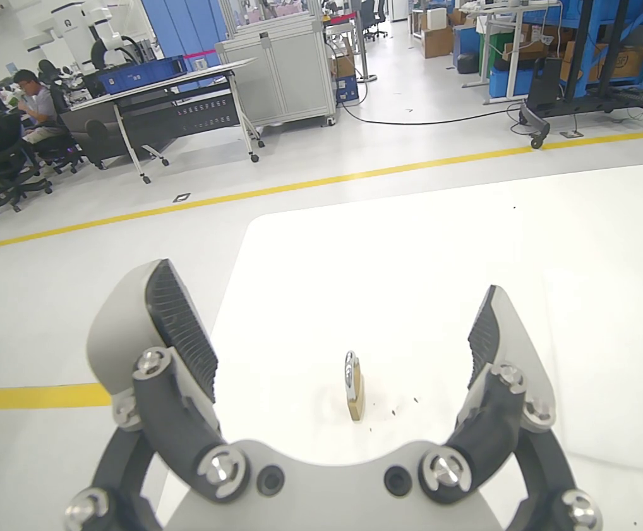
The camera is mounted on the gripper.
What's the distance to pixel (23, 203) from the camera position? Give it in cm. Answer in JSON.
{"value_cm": 309.2}
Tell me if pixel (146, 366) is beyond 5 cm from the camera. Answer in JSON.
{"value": true}
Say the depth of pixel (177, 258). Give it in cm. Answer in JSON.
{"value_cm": 177.4}
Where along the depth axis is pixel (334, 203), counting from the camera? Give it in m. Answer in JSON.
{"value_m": 1.878}
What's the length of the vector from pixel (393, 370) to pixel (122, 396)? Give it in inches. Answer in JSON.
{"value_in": 10.0}
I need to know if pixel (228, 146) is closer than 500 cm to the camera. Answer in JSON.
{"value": true}
